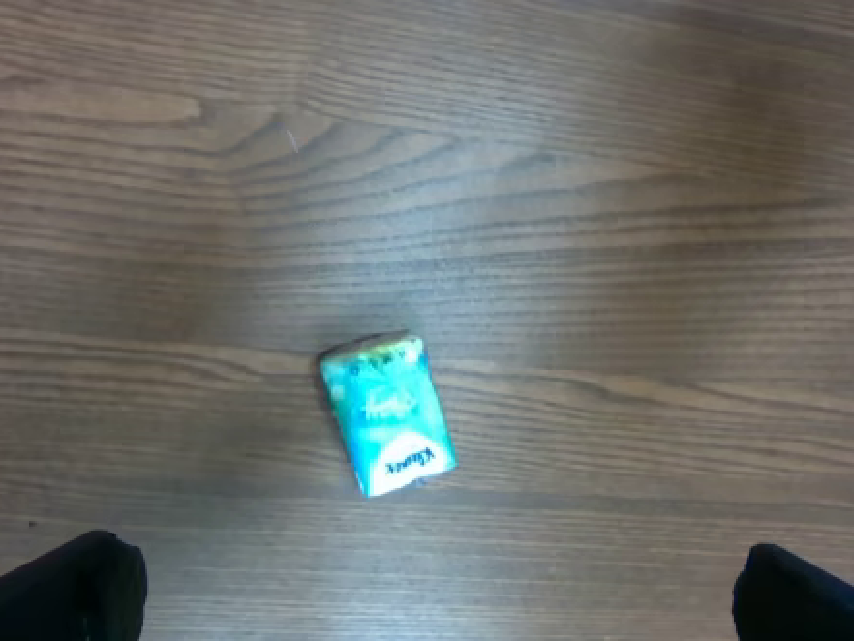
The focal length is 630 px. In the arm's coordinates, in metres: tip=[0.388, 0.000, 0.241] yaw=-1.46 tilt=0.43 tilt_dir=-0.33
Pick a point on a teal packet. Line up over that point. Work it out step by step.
Teal packet: at (378, 376)
Where the gripper would land: (349, 385)
Offset right in the picture ≈ 0.014 m
Offset up in the picture ≈ 0.005 m
Picture right, in the arm's axes = (cos(yaw), sin(yaw)) = (cos(-1.46), sin(-1.46)) = (0.111, -0.994)
Picture up, in the arm's axes = (-sin(yaw), cos(yaw)) = (0.994, 0.111)
Move = offset right * picture right + offset up * picture up = 0.014 * (0.111, -0.994) + 0.005 * (0.994, 0.111) = (0.007, -0.013) m
New position = tip + move = (0.388, 0.000) + (0.007, -0.013) = (0.395, -0.013) m
Length of the move = sqrt(0.007^2 + (-0.013)^2) = 0.015 m
Lined up already (within 0.02 m)? 0.015 < 0.02, so yes
